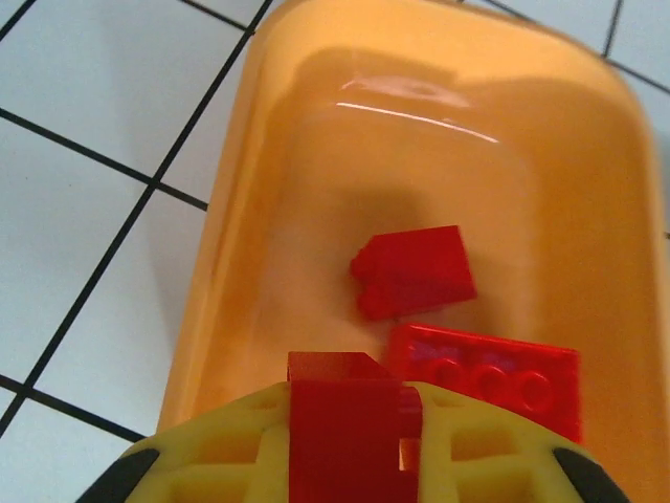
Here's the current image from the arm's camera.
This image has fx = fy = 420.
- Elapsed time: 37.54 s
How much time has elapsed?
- 37.54 s
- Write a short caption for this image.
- A gripper holds a red block over an orange tray of toy bricks.
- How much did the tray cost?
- The photo doesn't show what the tray cost, so I can't tell.
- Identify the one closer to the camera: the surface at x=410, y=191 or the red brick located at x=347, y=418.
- The red brick located at x=347, y=418
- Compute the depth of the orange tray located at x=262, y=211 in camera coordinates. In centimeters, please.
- 18.5 centimetres
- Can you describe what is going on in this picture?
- A yellow gripper with dark tips is holding a red block at the bottom of the view. Behind it is an orange plastic tray with more red toy bricks inside, resting on a white surface marked with black grid lines.
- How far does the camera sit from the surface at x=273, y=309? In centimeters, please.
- 18.4 centimetres
